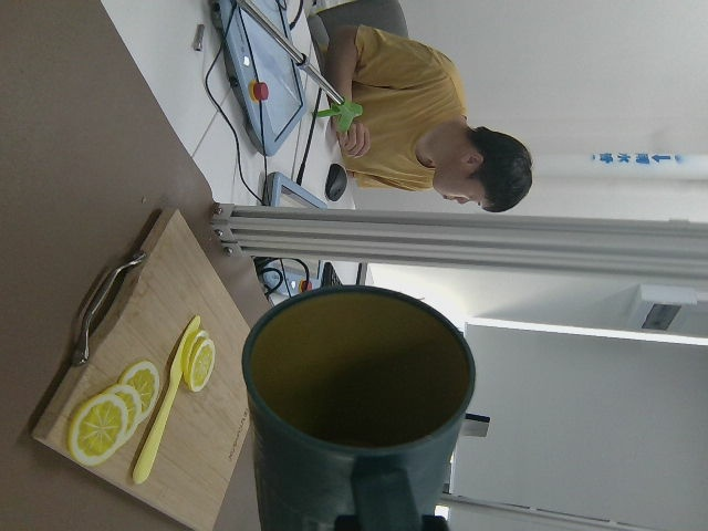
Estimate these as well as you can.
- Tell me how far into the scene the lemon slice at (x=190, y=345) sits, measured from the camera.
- 549 mm.
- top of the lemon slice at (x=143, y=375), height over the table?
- 20 mm.
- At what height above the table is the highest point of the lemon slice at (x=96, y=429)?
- 25 mm.
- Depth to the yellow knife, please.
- 485 mm.
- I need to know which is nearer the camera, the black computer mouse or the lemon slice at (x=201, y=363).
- The lemon slice.
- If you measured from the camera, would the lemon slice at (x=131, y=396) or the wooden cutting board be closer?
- The lemon slice.
